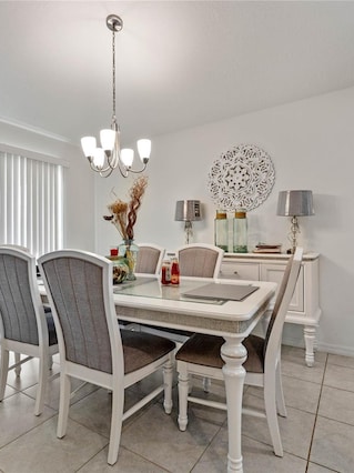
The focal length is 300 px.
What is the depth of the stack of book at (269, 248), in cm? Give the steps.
Edges: (254, 248), (281, 248)
Actual span ≈ 25.7 cm
Span in the image = 281 - 254 = 27 px
Depth = focal length × actual span / span in the image = 300 × 25.7 / 27 = 285.6 cm
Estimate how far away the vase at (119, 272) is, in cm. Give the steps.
Edges: (116, 256), (121, 283)
Actual span ≈ 19.6 cm
Span in the image = √((121 - 116)² + (283 - 256)²) = 27 px
Depth = focal length × actual span / span in the image = 300 × 19.6 / 27 = 217.8 cm
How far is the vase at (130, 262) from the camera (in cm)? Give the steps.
Edges: (128, 239), (128, 280)
Actual span ≈ 29.7 cm
Span in the image = 280 - 239 = 41 px
Depth = focal length × actual span / span in the image = 300 × 29.7 / 41 = 217.3 cm
